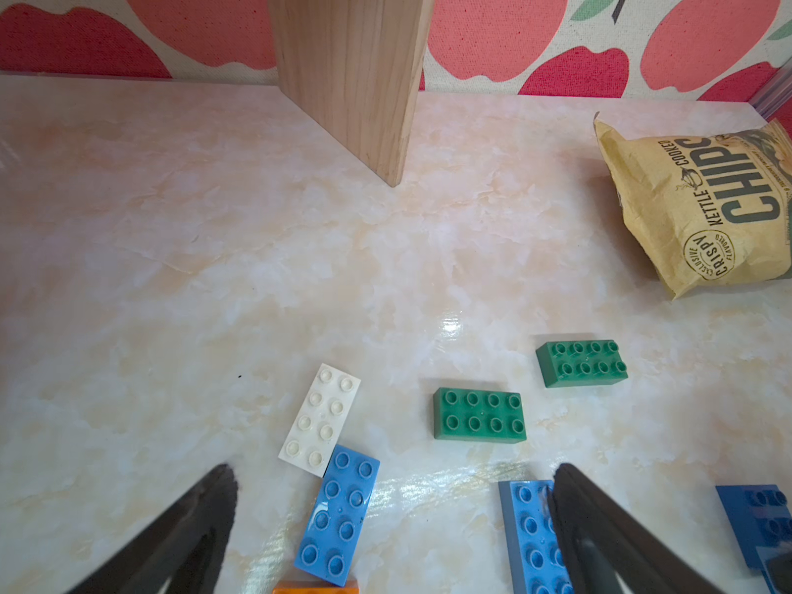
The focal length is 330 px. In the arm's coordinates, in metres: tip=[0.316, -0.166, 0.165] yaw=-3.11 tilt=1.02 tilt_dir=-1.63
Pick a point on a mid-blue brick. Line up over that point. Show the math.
Mid-blue brick: pixel (328, 545)
Where the gripper would land: (367, 494)
Offset right in the image ≈ -0.022 m
Offset up in the image ≈ -0.024 m
Image right, in the arm's axes = (cos(yaw), sin(yaw)) = (cos(-3.11), sin(-3.11)) = (-1.000, -0.032)
Image up, in the arm's axes = (-sin(yaw), cos(yaw)) = (0.032, -1.000)
Move = offset right × image right + offset up × image up = -0.022 × (-1.000, -0.032) + (-0.024) × (0.032, -1.000) = (0.021, 0.025) m
Target = tip + move = (0.316, -0.166) + (0.021, 0.025) = (0.337, -0.141) m
Distance to move = √(0.021² + 0.025²) = 0.033 m
Lined up before the move (within 0.02 m)? 0.033 ≥ 0.02, so no
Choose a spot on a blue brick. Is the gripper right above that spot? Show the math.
Blue brick: pixel (757, 504)
Where the gripper would land: (367, 494)
Offset right in the image ≈ 0.273 m
Offset up in the image ≈ -0.007 m
Image right, in the arm's axes = (cos(yaw), sin(yaw)) = (cos(-3.11), sin(-3.11)) = (-1.000, -0.032)
Image up, in the arm's axes = (-sin(yaw), cos(yaw)) = (0.032, -1.000)
Move = offset right × image right + offset up × image up = 0.273 × (-1.000, -0.032) + (-0.007) × (0.032, -1.000) = (-0.273, -0.002) m
Target = tip + move = (0.316, -0.166) + (-0.273, -0.002) = (0.043, -0.168) m
Distance to move = √((-0.273)² + (-0.002)²) = 0.273 m
Lined up (within 0.02 m)? 0.273 ≥ 0.02, so no
